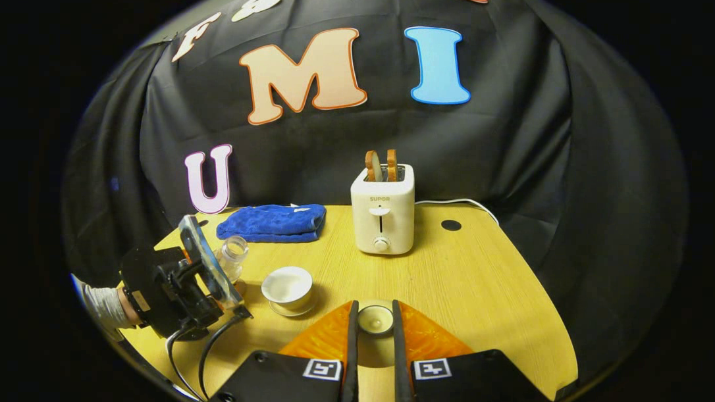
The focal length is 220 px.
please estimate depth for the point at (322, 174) Approximately 27.4 in.
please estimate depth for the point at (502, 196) Approximately 21.6 in.
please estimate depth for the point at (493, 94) Approximately 16.8 in.
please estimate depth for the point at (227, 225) Approximately 23.2 in.
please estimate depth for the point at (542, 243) Approximately 21.1 in.
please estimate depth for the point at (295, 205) Approximately 30.5 in.
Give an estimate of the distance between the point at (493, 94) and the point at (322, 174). Approximately 23.9 in.
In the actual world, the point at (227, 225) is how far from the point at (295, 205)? Approximately 10.8 in.
